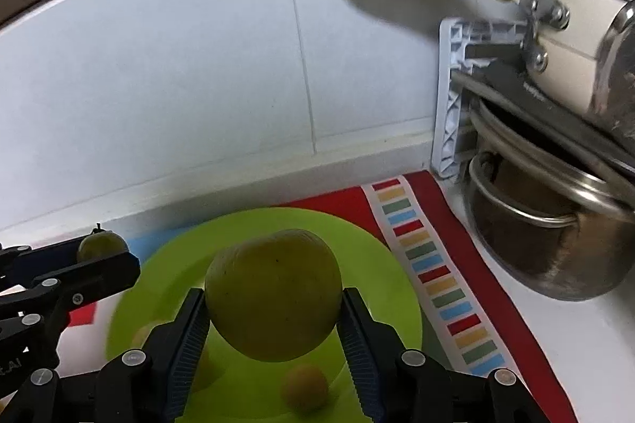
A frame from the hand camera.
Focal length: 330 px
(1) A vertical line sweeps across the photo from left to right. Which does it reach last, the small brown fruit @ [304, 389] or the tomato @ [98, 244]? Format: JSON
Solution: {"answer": "the small brown fruit"}
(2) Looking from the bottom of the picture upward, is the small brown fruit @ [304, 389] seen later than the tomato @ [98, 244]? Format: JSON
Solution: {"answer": "no"}
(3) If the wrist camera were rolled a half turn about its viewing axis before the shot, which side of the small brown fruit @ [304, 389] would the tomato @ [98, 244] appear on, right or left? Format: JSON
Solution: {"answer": "right"}
